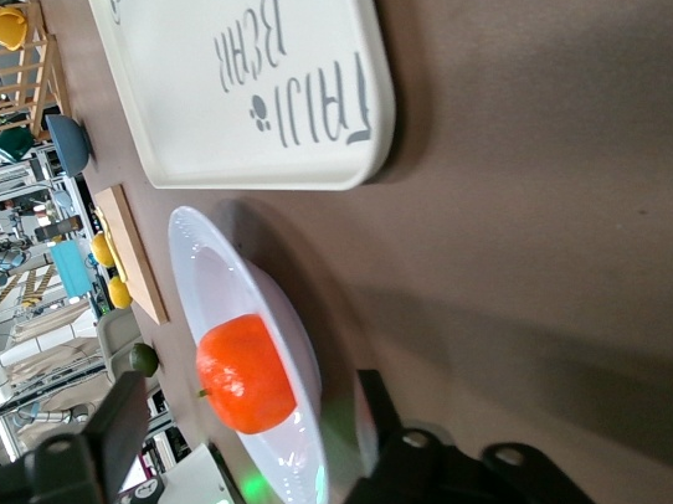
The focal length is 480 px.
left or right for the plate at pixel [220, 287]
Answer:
Left
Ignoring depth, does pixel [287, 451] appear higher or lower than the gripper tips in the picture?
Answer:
Lower
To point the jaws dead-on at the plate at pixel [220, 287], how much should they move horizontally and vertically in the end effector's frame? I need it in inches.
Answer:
Left: 1.4 inches, down: 0.8 inches
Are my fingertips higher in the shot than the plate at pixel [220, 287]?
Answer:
No
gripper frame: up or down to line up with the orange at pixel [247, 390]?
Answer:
Down
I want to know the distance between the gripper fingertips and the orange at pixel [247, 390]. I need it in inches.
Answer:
4.6 inches
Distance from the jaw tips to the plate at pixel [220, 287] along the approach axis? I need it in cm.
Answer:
20.3 centimeters
